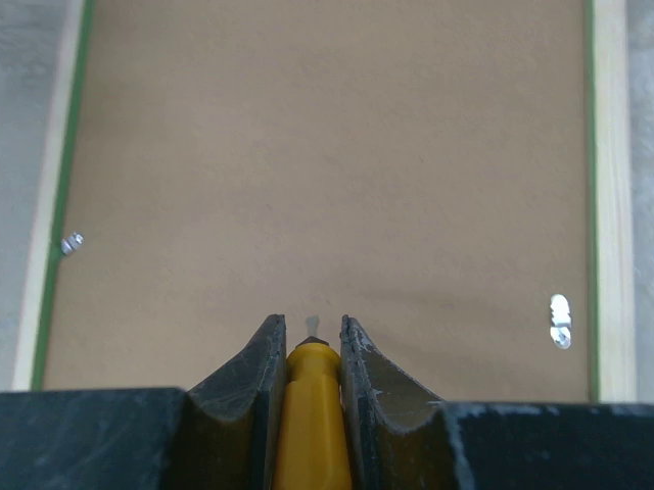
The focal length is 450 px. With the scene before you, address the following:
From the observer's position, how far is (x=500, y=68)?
0.244 metres

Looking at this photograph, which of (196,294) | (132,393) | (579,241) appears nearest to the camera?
(132,393)

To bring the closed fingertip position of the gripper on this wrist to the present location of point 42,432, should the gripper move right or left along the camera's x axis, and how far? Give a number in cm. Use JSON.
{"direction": "left", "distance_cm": 1.7}

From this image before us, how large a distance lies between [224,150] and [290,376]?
184mm

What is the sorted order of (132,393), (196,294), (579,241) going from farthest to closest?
(196,294) > (579,241) > (132,393)

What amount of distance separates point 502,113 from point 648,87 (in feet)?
0.247

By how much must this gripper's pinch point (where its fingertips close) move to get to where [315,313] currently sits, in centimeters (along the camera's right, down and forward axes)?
(-0.3, 1.1, 10.2)

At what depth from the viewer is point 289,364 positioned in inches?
4.73

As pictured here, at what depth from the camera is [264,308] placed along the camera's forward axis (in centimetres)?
25.6

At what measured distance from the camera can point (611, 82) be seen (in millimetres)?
236

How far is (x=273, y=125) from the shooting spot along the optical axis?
10.32 inches

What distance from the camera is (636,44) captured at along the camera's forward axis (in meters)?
0.238

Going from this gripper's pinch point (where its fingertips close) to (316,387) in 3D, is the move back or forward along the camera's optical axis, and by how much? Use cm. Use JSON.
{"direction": "back", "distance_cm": 3.8}

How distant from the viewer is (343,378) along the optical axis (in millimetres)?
112

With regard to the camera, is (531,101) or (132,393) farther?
(531,101)

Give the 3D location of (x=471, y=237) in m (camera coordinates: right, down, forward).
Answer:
(0.077, -0.004, 0.238)

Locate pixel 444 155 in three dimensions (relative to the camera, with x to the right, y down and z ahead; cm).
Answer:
(6.4, -4.9, 24.3)

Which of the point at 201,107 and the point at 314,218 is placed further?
the point at 201,107

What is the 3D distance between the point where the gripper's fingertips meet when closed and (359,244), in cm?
10.5

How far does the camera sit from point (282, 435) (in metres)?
0.097

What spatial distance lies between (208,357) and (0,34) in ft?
0.957

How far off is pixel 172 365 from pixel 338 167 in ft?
0.501

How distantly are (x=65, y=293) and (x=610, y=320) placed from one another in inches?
12.49

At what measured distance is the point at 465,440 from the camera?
0.032 m

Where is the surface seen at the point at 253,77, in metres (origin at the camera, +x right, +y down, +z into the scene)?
(-0.044, -0.102, 0.269)

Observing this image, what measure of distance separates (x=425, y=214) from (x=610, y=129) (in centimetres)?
10.5

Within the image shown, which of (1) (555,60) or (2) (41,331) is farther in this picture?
(2) (41,331)
